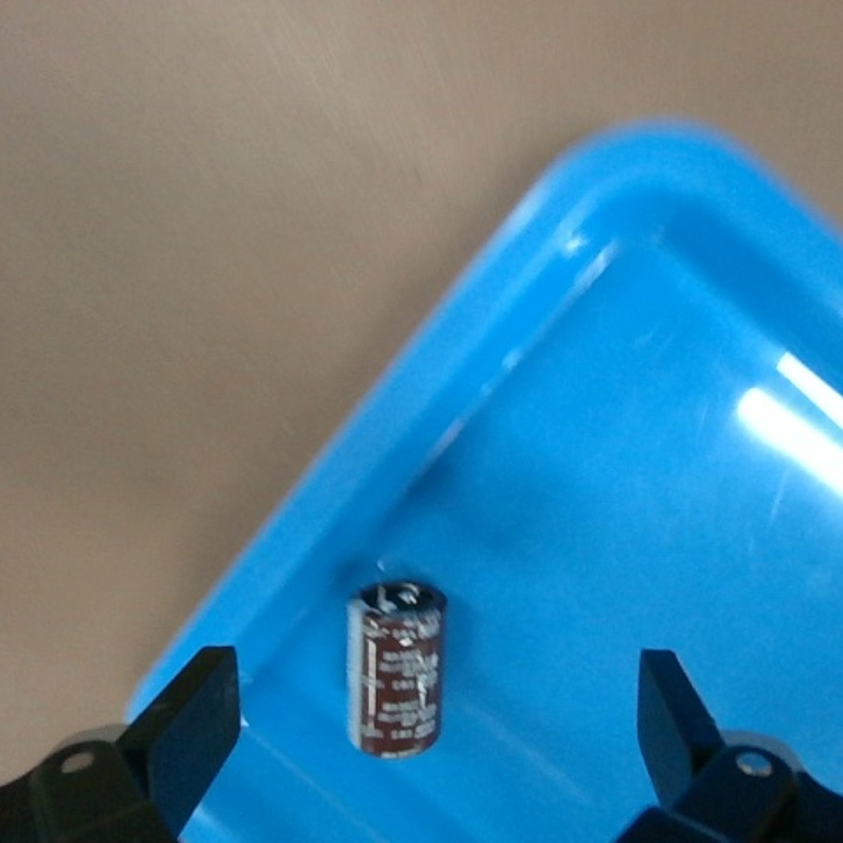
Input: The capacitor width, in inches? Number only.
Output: 1.1
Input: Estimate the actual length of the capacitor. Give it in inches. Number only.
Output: 2.0
